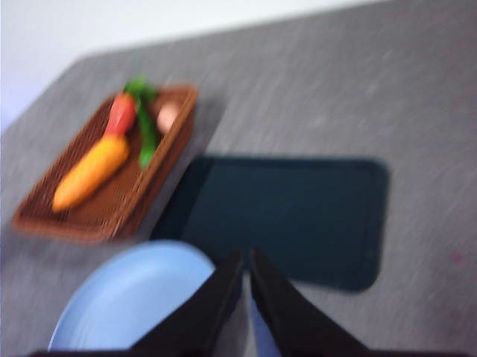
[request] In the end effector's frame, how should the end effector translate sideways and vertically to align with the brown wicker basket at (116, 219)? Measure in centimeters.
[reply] Go 15 centimetres to the left and 11 centimetres down.
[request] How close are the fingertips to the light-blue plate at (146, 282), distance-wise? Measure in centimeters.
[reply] Estimated at 30 centimetres.
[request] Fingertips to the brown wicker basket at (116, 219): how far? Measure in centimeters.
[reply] About 30 centimetres straight-line.
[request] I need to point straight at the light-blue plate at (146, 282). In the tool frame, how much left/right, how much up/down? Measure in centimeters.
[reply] The alignment correction needed for the light-blue plate at (146, 282) in the gripper's frame is 11 centimetres to the left and 18 centimetres down.
